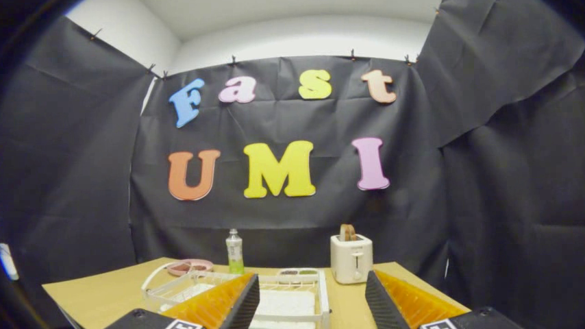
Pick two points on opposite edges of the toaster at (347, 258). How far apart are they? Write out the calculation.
Actual size ≈ 13.3 cm
Edge pixels: (330, 259), (372, 258)
Size in pixels = √((372 - 330)² + (259 - 258)²) = 42 px
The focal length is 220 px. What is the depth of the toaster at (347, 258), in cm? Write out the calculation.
Distance = focal length · actual size / size in pixels = 220 · 13.3 / 42 = 69.7 cm
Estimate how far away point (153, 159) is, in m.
1.003
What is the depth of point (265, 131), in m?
1.097
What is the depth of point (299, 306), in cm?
48.3
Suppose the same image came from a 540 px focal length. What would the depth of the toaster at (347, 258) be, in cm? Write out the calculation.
Distance = focal length · actual size / size in pixels = 540 · 13.3 / 42 = 171.0 cm
